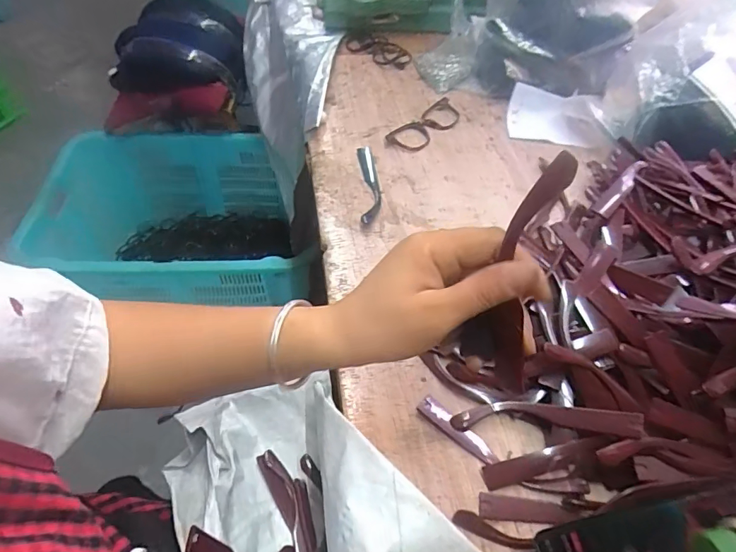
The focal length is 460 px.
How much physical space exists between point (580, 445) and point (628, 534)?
124 millimetres

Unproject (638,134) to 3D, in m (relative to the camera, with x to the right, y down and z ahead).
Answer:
(0.383, -0.201, 0.646)

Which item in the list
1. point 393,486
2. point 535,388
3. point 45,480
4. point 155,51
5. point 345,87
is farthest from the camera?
point 155,51

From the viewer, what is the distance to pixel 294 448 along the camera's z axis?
1.844 ft

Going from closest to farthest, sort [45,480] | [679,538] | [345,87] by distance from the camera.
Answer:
[45,480], [679,538], [345,87]

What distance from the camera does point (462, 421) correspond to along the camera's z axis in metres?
0.416

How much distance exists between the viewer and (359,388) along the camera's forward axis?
1.451 ft

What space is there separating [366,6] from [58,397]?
91.4 cm

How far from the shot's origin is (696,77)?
2.000ft

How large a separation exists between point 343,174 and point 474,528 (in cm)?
47.7

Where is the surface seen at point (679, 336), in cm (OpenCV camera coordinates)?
(27.4, 5.3, 40.2)

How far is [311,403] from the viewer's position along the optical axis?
55.9 centimetres

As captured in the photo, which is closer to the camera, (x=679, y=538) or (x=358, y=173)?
(x=679, y=538)

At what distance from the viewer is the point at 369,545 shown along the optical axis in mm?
354

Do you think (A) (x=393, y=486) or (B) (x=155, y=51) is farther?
(B) (x=155, y=51)

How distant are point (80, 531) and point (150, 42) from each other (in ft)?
5.008

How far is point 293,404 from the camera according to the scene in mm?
568

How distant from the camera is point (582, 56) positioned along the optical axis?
0.696m

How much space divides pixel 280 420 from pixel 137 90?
1326 mm

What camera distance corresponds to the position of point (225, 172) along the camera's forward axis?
1684mm

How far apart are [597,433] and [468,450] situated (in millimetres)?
110

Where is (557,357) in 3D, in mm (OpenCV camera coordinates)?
(169, 73, 406)

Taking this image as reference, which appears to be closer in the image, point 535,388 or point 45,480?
point 45,480
